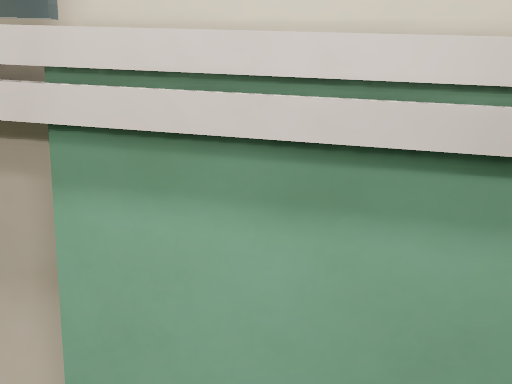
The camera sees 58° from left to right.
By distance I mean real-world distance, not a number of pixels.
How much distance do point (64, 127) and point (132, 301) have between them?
36.8 centimetres

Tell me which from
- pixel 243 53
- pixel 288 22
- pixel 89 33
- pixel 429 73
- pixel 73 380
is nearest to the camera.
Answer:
pixel 429 73

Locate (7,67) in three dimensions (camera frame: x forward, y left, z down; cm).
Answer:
(101.6, 54.4, -27.2)

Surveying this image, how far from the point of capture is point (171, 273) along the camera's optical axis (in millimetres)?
907

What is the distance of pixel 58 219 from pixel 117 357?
31.6 cm

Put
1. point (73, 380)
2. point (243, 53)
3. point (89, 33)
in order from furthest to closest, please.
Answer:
point (73, 380) > point (89, 33) > point (243, 53)

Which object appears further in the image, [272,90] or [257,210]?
[257,210]

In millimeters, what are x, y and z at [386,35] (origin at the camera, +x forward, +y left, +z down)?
(708, -199, -239)

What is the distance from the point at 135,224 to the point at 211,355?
30.3 centimetres

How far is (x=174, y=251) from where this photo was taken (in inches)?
35.21

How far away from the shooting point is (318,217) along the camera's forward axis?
0.817 metres

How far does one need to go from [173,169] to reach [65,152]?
0.222 meters

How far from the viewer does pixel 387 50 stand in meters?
0.712

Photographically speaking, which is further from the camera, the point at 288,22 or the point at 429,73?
the point at 288,22

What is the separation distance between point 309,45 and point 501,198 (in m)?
0.393

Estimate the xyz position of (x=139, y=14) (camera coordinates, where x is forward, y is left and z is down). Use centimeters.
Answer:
(92.6, 23.2, -35.4)

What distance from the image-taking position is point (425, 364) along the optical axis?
0.836m

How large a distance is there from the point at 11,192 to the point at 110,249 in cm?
34.6

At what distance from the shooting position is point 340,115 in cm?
72.0

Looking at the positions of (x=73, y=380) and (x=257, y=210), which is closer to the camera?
(x=257, y=210)

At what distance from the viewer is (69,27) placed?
2.675 ft

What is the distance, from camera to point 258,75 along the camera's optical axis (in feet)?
2.504

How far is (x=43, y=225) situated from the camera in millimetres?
1090
